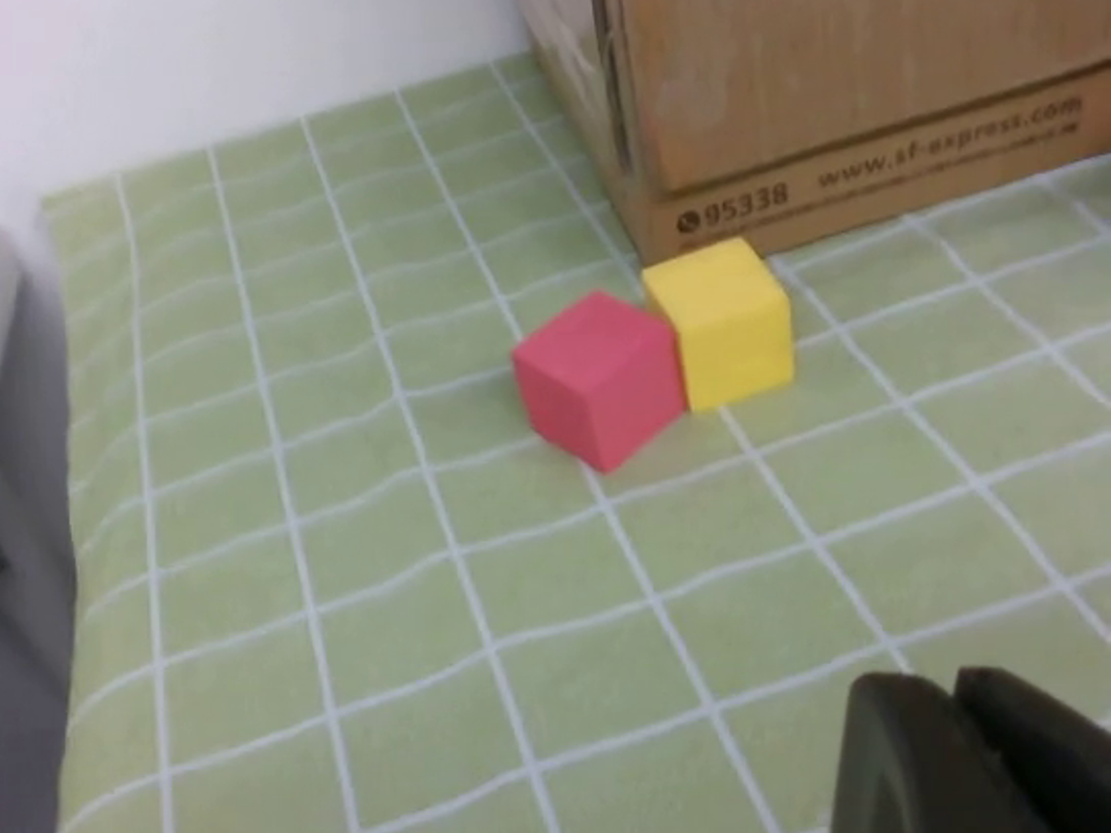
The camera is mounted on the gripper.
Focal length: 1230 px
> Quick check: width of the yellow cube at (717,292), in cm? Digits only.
3.5
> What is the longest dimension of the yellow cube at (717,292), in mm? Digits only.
49
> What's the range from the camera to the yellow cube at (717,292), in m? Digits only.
0.382
